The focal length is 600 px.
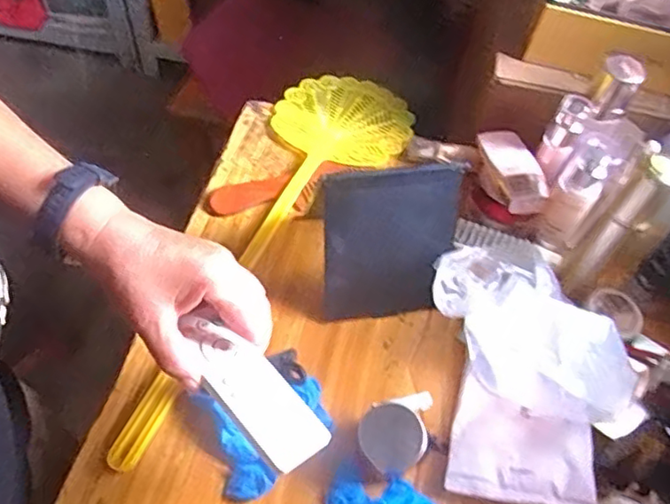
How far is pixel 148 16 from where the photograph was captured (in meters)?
1.577

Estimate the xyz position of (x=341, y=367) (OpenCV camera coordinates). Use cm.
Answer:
(0.6, 9.7, 49.9)

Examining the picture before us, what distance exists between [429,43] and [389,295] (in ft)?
3.531

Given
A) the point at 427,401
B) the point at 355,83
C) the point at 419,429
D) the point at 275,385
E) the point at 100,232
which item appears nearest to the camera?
the point at 100,232

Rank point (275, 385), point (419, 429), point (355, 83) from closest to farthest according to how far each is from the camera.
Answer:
point (275, 385), point (419, 429), point (355, 83)

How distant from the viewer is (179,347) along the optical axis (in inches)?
14.90

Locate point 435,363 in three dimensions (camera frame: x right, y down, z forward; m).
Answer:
(0.086, 0.095, 0.508)

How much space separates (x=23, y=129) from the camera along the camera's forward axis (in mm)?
378

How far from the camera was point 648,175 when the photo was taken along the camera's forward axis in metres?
0.406

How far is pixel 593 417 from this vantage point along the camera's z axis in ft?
1.368

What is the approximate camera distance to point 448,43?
141.2 cm

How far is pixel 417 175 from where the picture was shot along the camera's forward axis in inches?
17.79

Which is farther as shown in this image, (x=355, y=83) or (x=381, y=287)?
(x=355, y=83)

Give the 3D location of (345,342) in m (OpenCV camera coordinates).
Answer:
(0.009, 0.078, 0.511)

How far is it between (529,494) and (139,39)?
5.188 ft

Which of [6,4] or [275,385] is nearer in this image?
[275,385]

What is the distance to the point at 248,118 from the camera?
2.095 feet

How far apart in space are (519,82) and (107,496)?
502 millimetres

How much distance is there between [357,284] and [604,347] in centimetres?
19.9

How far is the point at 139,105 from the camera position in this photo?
1.773 m

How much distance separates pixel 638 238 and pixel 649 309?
0.067m

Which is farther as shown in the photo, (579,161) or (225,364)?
(579,161)

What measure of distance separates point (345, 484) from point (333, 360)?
4.05 inches
